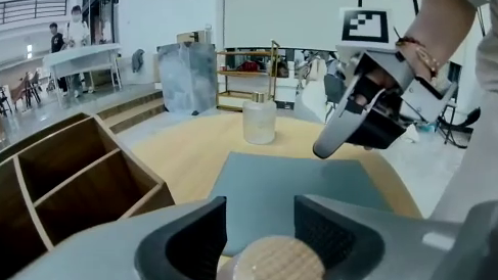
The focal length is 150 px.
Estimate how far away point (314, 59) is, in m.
1.657
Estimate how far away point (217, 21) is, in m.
1.801
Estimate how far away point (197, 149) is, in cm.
27.7
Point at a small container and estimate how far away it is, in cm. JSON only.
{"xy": [260, 111], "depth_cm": 28.1}
